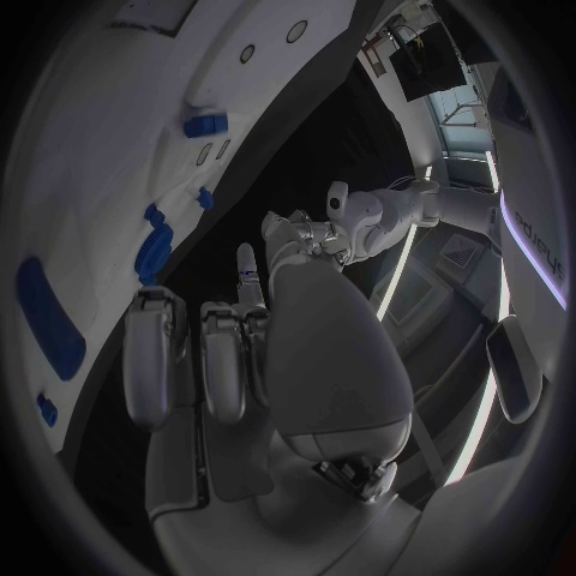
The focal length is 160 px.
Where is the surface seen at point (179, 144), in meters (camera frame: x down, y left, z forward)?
(-0.085, 0.077, 0.086)

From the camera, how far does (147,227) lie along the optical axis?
12.3 centimetres

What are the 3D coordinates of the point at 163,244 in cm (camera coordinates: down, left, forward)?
(-4.1, 14.3, 15.8)

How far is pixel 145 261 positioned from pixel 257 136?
256 millimetres

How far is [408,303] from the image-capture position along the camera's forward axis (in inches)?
84.08

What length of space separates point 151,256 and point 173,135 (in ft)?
0.385

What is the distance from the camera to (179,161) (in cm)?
10.1

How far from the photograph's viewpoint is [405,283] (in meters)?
2.219

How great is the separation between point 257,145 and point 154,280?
0.294 meters

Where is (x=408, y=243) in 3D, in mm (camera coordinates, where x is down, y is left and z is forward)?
(-492, -1728, 1804)

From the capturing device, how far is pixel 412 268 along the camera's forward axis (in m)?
2.214

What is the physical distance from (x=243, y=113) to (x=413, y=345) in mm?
2892

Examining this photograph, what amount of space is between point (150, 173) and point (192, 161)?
0.156ft

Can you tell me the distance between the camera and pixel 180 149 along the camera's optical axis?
0.091 m

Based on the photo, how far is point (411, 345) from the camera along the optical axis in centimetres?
198.5

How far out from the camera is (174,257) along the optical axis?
310 mm

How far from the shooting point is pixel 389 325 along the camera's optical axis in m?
2.203

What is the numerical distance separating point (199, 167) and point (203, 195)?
6.1cm
